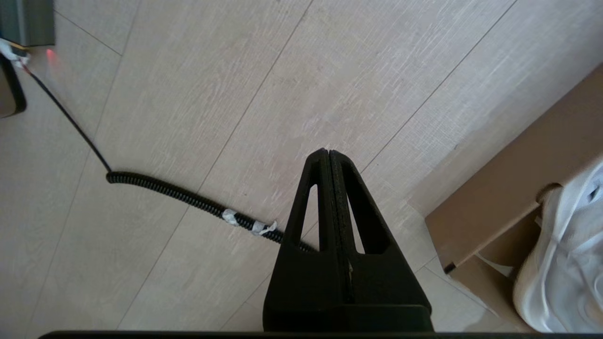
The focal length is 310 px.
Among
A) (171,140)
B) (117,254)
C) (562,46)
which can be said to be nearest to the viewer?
(562,46)

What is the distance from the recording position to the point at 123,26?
0.45 m

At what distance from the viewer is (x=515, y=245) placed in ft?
1.59

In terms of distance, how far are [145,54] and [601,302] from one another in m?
0.68

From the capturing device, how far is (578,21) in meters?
0.36

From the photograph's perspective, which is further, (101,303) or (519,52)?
(101,303)

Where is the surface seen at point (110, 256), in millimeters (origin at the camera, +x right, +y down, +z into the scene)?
(-411, 181, 657)

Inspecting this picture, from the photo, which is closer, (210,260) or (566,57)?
(566,57)

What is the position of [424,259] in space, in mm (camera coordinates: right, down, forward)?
(217, 153, 536)

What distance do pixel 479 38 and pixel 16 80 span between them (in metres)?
0.71

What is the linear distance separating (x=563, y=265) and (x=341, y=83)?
34.7cm

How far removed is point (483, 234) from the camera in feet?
1.20

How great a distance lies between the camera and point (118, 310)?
28.79 inches

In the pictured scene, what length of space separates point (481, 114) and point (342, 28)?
22.5 cm

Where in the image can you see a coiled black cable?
(188,200)

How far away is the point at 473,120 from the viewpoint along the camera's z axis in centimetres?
42.7

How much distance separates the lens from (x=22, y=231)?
0.67 m

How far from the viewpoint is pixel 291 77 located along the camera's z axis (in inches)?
17.40
